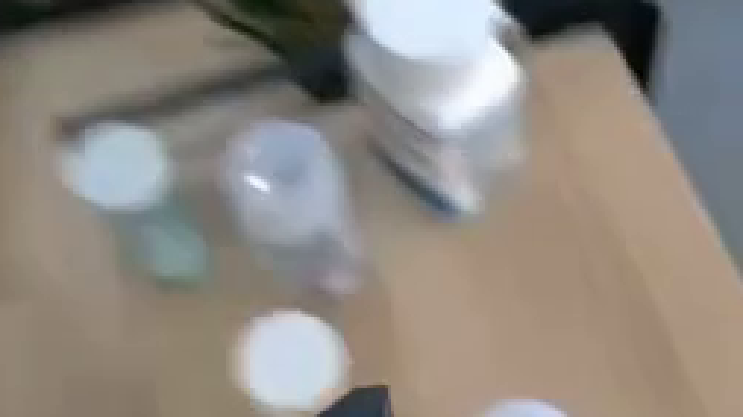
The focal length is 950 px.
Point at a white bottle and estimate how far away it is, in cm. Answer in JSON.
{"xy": [436, 69], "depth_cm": 27.1}
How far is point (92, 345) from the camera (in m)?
0.469
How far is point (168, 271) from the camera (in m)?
0.318
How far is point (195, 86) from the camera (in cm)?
54.0
